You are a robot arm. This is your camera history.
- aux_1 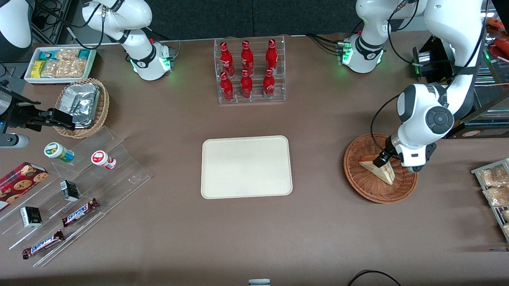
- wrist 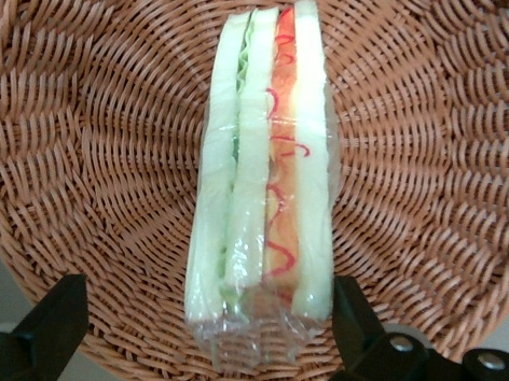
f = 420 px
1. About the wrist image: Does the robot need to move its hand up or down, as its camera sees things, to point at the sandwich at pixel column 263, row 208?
up
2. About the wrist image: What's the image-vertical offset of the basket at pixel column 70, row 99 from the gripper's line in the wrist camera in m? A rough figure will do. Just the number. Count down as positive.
-0.07
